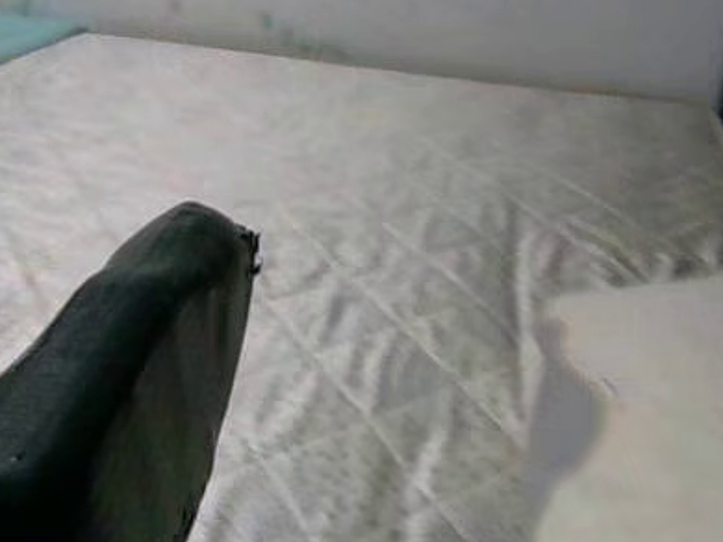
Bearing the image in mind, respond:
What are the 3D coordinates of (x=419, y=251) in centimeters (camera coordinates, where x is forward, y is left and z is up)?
(87.7, -6.7, 2.3)

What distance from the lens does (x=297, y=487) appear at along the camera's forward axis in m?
0.602

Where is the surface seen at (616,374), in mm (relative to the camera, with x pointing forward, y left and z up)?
(508, -173, -70)

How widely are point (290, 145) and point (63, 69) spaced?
0.494 meters

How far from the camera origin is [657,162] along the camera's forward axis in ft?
3.511

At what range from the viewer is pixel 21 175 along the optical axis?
1.014 m

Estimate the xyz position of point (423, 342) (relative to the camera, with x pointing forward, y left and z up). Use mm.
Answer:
(743, -61, -68)

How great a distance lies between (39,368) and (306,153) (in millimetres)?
1031

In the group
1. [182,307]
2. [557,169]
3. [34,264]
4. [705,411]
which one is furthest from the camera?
[557,169]

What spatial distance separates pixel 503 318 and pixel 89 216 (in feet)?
1.640

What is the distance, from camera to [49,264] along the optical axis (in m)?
0.843

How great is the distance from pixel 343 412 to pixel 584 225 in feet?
1.411

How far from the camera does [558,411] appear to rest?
0.527 m

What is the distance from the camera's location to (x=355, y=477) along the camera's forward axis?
609 mm

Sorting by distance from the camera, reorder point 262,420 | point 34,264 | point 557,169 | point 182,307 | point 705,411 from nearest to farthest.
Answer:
point 182,307 < point 705,411 < point 262,420 < point 34,264 < point 557,169

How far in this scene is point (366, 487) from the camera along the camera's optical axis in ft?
1.976

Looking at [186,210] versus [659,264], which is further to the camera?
[659,264]

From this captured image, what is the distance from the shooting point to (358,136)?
113.4 cm

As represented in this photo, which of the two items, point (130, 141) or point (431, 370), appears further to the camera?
point (130, 141)

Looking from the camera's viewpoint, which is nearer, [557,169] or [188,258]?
[188,258]

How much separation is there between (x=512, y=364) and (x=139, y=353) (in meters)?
0.674

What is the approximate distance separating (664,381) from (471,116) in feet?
2.598

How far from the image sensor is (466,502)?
0.592 metres
